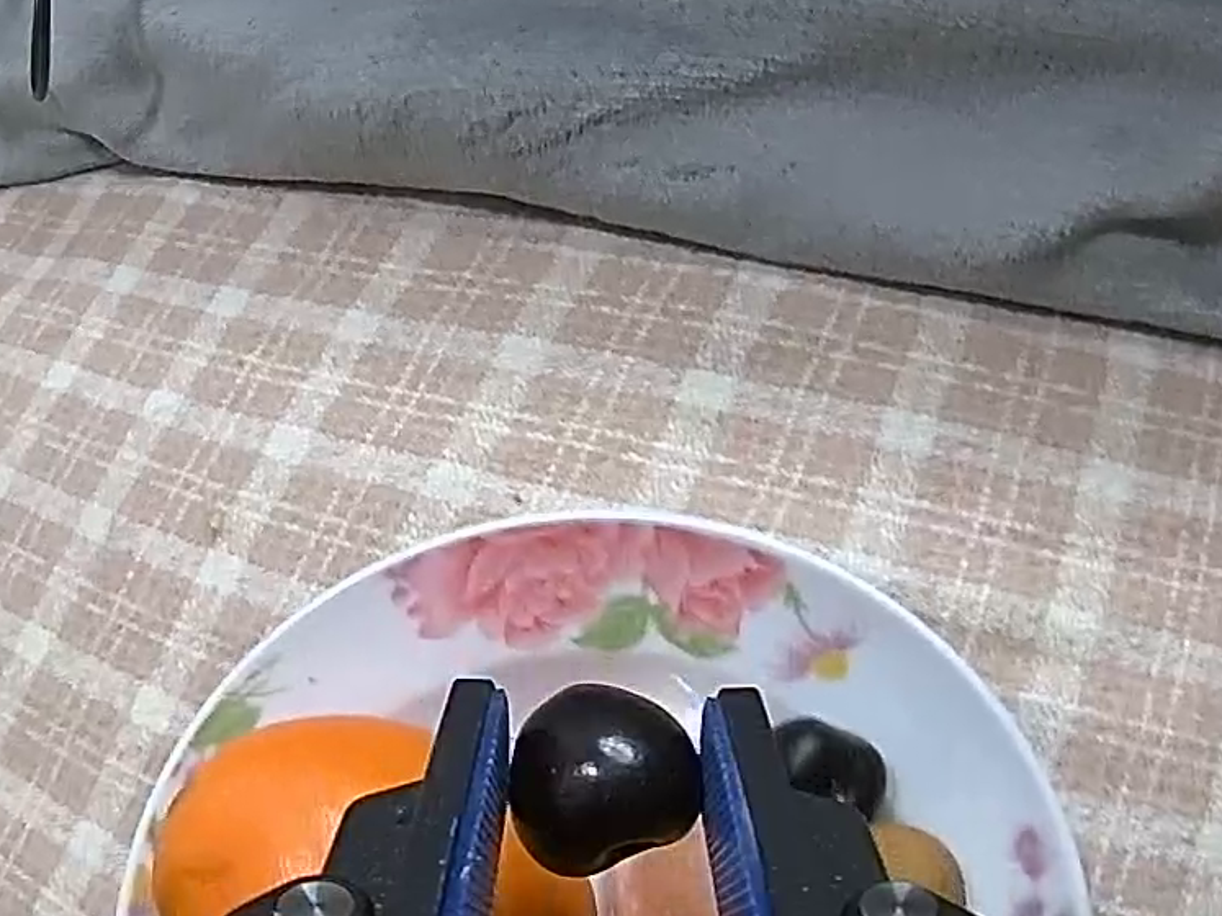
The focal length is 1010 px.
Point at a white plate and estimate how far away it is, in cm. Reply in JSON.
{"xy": [933, 718], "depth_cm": 16.5}
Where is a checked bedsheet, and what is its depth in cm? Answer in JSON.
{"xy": [422, 408], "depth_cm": 25.4}
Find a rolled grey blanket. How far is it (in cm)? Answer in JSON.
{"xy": [835, 80], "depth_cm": 22.3}
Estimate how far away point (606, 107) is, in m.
0.240
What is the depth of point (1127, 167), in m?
0.199
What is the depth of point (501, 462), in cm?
24.2
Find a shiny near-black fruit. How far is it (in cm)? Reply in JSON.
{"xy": [601, 776], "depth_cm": 11.1}
